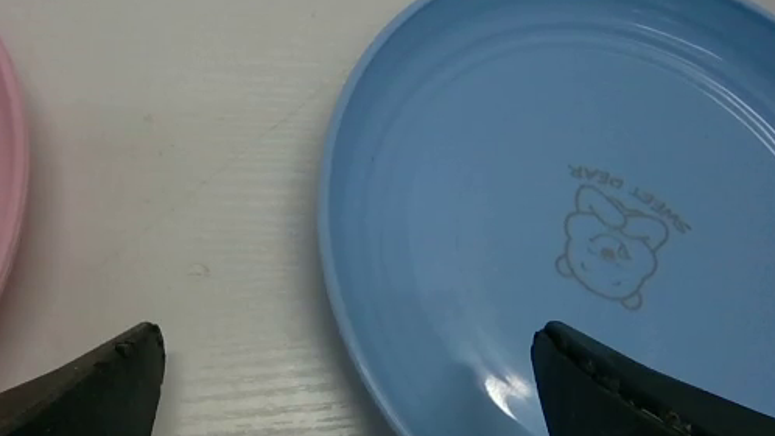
Suppose you trimmed away the right half of the picture. Would most of the blue plate located at column 598, row 223 remain? no
In a right-to-left scan of the image, is the blue plate located at column 598, row 223 met before or after the midpoint? before
